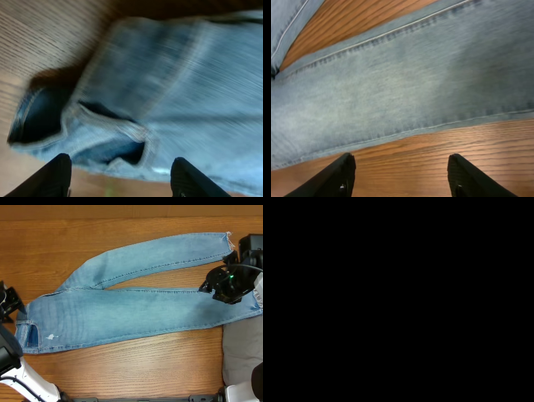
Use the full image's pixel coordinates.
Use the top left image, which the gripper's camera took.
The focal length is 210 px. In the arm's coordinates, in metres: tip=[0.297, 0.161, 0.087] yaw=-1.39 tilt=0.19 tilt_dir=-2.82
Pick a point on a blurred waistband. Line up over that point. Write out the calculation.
Blurred waistband: at (108, 129)
Spot straight below the gripper: (119, 101)
Offset right in the image ≈ -0.008 m
Offset up in the image ≈ -0.023 m
Image right, in the arm's axes = (cos(yaw), sin(yaw)) = (cos(-1.39), sin(-1.39)) = (0.180, -0.984)
Image up, in the arm's axes = (-sin(yaw), cos(yaw)) = (0.984, 0.180)
Move = offset right × image right + offset up × image up = -0.008 × (0.180, -0.984) + (-0.023) × (0.984, 0.180) = (-0.024, 0.004) m
New position = tip + move = (0.297, 0.161) + (-0.024, 0.004) = (0.273, 0.165) m
Length of the move = √((-0.024)² + 0.004²) = 0.024 m
Already lined up (within 0.02 m)? 0.024 ≥ 0.02, so no
